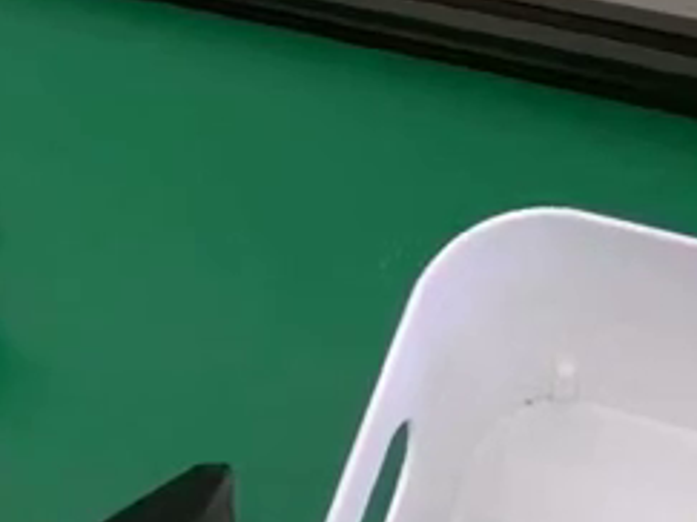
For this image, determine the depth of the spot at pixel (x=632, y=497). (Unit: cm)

21.6

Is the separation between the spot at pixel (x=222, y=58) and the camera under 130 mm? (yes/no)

no

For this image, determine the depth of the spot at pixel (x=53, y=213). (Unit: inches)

11.3

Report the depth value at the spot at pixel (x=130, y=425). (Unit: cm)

25.0

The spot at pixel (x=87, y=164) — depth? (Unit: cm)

29.3

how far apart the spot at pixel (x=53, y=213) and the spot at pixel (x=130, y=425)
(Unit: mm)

76

